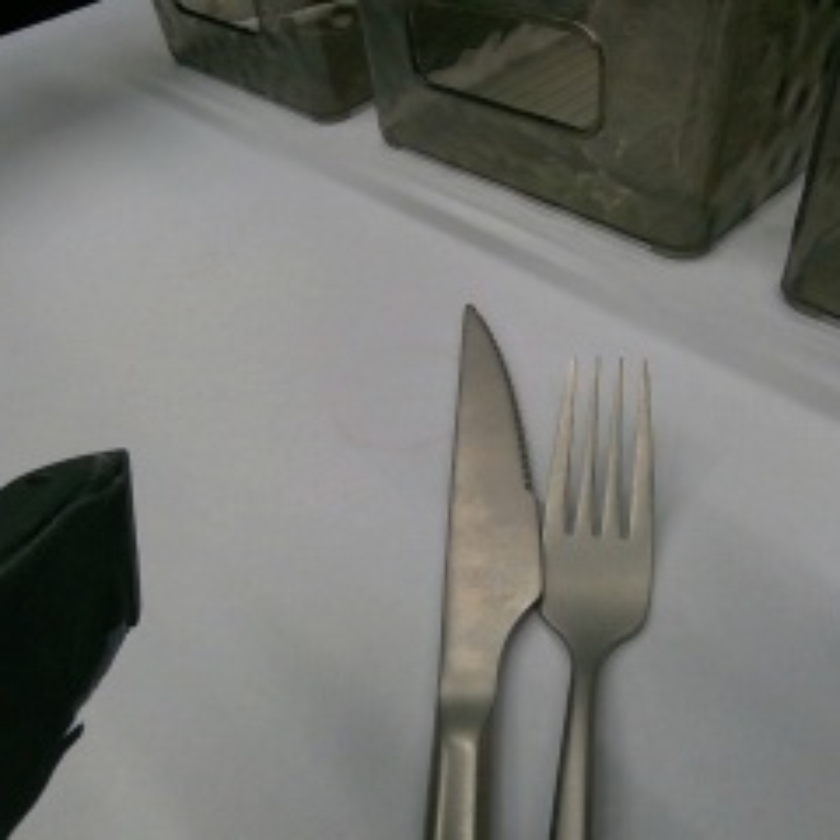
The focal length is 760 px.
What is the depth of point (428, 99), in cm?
26.9
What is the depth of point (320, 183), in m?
0.29
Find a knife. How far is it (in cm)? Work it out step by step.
Pixel: (491, 586)
Edge pixels: (444, 571), (539, 578)
Size in pixels = √((539 − 444)² + (578 − 571)²) = 95 px
True size ≈ 2.0 cm
Distance = focal length × true size ÷ size in pixels = 760 × 2.0 ÷ 95 = 16.0 cm
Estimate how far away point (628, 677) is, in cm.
14.4
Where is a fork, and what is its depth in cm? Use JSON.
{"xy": [600, 551], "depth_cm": 16.3}
